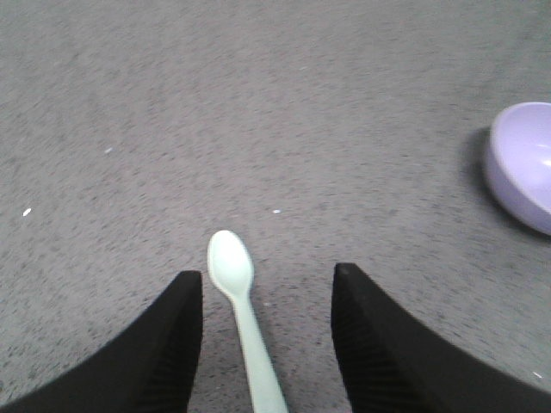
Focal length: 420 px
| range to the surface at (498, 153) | 14.4 inches |
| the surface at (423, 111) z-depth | 18.2 inches |
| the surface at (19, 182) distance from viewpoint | 14.3 inches |
